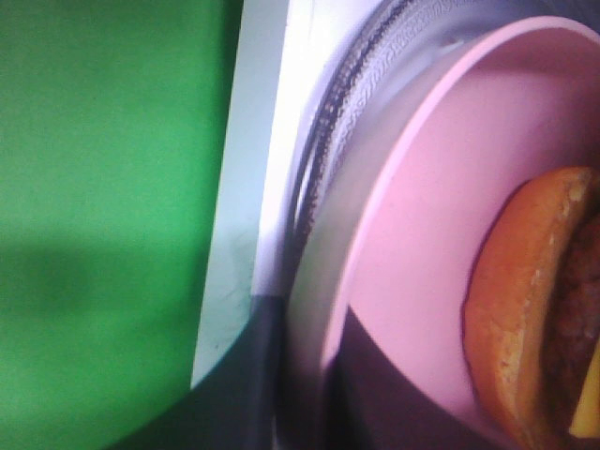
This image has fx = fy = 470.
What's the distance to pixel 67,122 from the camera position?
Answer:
132 millimetres
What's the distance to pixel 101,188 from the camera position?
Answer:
138 millimetres
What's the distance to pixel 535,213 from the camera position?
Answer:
162 millimetres
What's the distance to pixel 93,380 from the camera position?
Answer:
139 millimetres
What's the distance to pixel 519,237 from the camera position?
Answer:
163 millimetres
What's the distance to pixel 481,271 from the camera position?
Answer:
167 millimetres
